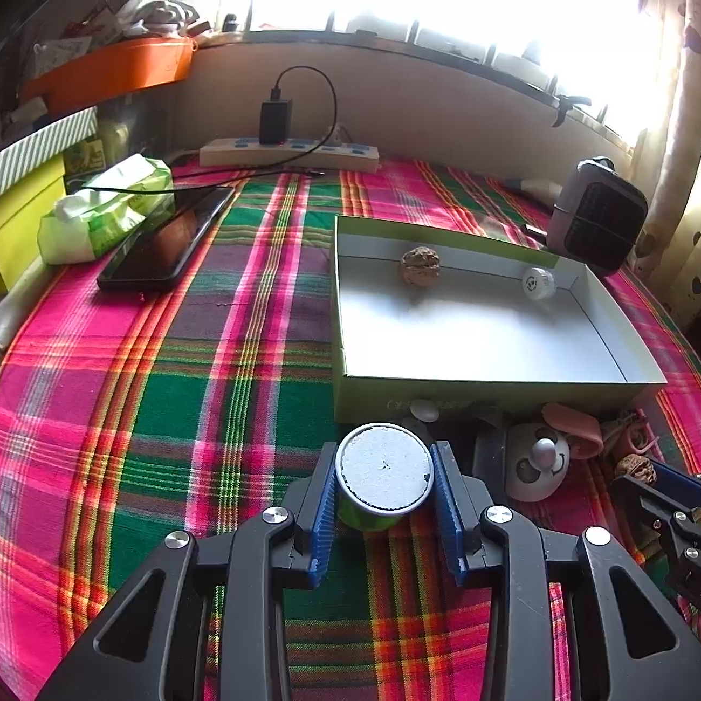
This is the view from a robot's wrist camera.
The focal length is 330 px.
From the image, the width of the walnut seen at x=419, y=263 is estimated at 2.7 centimetres.
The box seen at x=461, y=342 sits 20.9 centimetres from the camera.
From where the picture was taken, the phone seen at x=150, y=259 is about 19.1 centimetres away.
